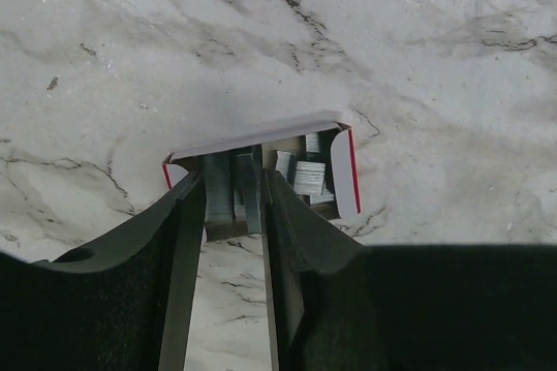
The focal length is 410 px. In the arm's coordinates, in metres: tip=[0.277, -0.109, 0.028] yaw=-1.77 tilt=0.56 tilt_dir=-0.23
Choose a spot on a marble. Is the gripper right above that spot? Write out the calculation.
Marble: at (114, 20)
Where the gripper would land: (232, 166)
Gap right in the image ≈ -0.042 m
Gap up in the image ≈ 0.056 m
Image right, in the arm's axes = (cos(yaw), sin(yaw)) = (cos(-1.77), sin(-1.77)) = (-0.198, -0.980)
Image up, in the arm's axes = (-sin(yaw), cos(yaw)) = (0.980, -0.198)
Move = gap right * image right + gap up * image up = -0.042 * (-0.198, -0.980) + 0.056 * (0.980, -0.198) = (0.063, 0.030) m
Goal = tip + move = (0.277, -0.109) + (0.063, 0.030) = (0.340, -0.079) m
Distance to move = sqrt(0.063^2 + 0.030^2) = 0.070 m
Lined up (within 0.02 m)? 0.070 >= 0.02, so no
